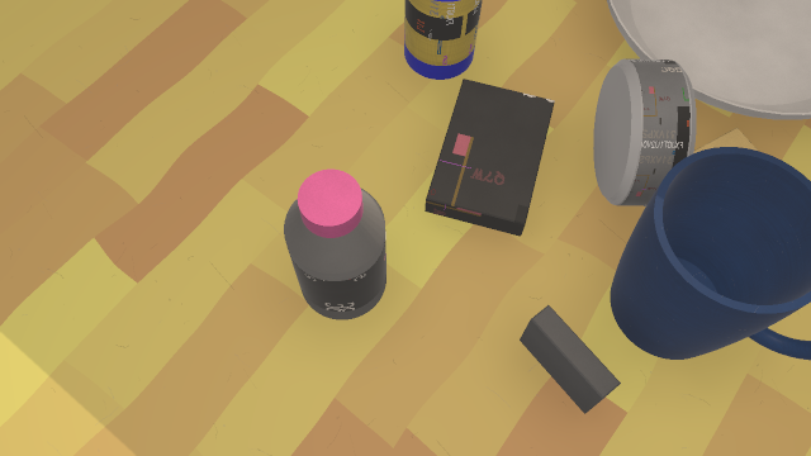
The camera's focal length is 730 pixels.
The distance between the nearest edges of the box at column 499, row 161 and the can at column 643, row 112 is 1.0 inches.
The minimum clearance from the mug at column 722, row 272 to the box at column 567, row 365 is 1.3 inches.
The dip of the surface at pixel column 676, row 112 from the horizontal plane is 17°.
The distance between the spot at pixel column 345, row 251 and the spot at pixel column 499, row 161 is 5.5 inches.
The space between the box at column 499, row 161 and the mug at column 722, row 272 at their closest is 2.3 inches.
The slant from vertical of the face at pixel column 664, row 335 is 5°.
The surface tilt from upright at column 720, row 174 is 2°.
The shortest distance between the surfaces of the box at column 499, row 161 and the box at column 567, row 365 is 2.3 inches.
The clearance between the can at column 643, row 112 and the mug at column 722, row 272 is 0.3 inches.
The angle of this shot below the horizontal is 65°.
